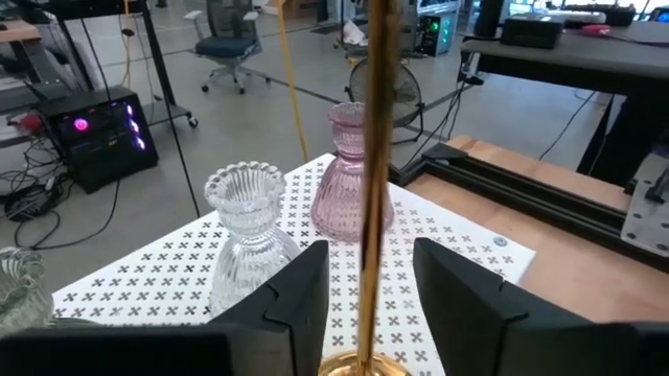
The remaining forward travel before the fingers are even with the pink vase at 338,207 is 13.8 centimeters.
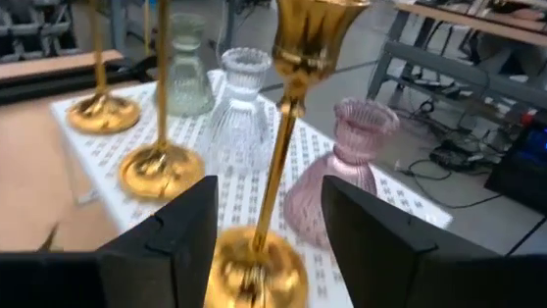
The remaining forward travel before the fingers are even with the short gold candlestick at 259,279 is 4.1 centimeters.
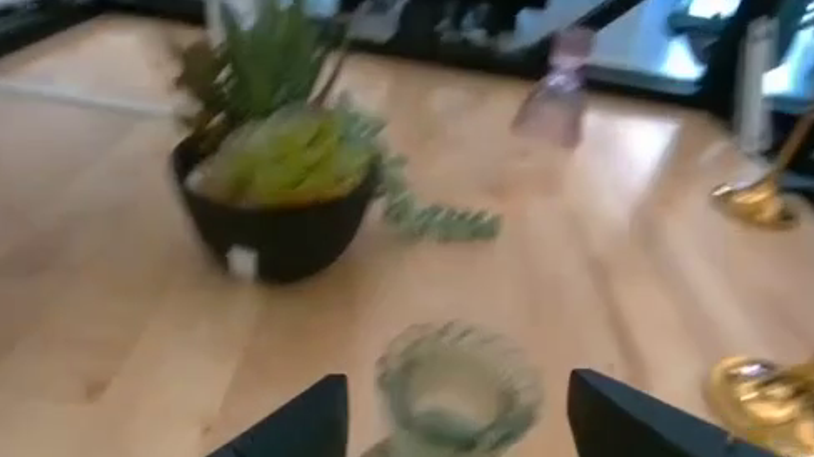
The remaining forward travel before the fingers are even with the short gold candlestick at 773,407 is 12.1 centimeters.
